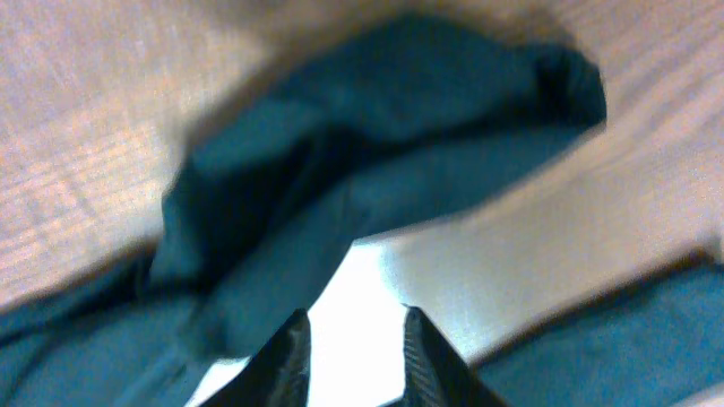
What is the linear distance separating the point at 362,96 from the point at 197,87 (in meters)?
0.074

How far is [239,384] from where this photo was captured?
0.063 m

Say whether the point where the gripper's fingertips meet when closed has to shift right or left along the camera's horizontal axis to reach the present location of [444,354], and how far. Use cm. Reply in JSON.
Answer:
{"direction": "right", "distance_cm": 1.7}

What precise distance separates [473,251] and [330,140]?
10.4 centimetres

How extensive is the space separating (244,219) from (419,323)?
123mm

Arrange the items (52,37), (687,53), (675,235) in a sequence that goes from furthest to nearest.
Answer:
(675,235) > (687,53) > (52,37)

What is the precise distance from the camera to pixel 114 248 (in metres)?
0.182

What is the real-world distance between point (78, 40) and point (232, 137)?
0.071m

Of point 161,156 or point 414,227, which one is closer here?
point 161,156

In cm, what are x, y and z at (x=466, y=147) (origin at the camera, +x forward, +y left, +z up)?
(18.0, -5.3, 2.7)

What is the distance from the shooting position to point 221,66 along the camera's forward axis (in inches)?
6.36

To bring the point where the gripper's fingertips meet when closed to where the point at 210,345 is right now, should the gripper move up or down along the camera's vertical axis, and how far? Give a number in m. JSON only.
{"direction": "down", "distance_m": 0.040}

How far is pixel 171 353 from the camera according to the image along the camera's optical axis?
0.194 meters

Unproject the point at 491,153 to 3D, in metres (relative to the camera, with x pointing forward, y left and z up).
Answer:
(0.184, -0.067, 0.024)

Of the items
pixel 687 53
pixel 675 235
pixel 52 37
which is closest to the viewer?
pixel 52 37

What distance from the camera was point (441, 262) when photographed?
21.1 centimetres

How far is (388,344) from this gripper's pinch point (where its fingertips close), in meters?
0.141

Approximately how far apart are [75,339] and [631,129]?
1.037ft

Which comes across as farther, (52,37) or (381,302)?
(381,302)

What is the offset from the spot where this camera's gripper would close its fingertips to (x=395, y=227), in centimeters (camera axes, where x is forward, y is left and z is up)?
(10.0, -2.0, 2.1)

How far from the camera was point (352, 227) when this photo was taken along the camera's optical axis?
18.4 cm

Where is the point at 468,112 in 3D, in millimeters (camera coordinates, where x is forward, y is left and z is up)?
(181, -54, 44)

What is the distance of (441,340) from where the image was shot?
0.077m

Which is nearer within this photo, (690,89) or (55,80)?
(55,80)

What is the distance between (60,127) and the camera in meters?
0.161

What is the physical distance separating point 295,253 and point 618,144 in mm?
184

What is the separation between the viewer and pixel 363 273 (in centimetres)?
20.6
